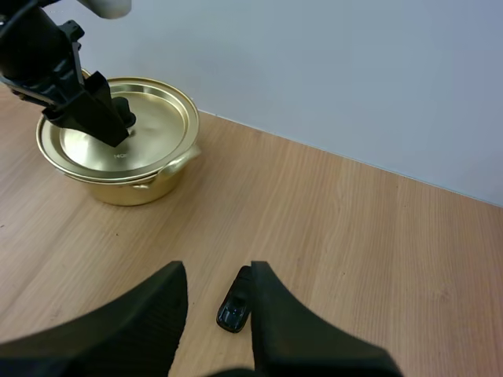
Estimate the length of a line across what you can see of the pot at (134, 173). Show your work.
Actual size ≈ 15.9 cm
Opposite edges: (68, 176), (194, 104)
Size in pixels = √((194 - 68)² + (176 - 104)²) = 145 px
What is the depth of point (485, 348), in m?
0.307
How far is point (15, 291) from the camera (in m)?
0.290
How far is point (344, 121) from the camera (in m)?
0.403
